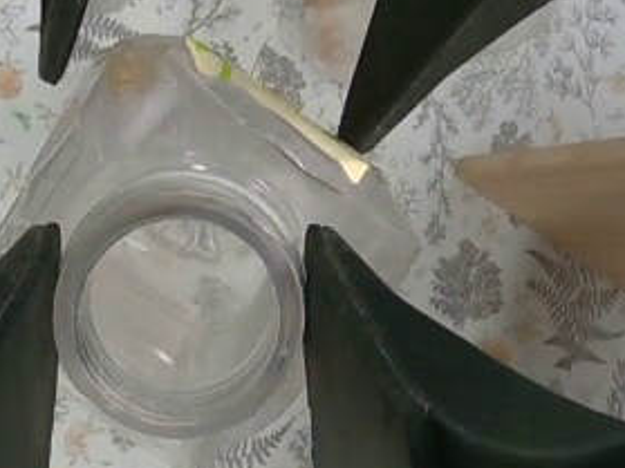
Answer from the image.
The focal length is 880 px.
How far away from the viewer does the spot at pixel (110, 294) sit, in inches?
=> 5.2
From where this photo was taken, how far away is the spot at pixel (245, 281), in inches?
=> 5.3
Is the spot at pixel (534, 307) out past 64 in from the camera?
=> no
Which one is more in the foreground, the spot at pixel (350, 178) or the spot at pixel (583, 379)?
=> spot at pixel (350, 178)
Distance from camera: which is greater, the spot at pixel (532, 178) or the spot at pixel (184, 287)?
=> spot at pixel (532, 178)
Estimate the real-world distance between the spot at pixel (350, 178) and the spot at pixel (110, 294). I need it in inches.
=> 2.9
